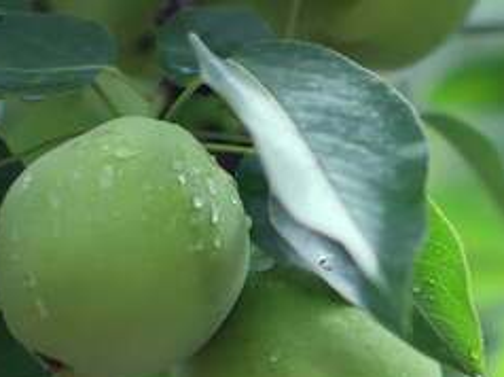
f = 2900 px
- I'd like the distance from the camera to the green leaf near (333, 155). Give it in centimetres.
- 64.4cm
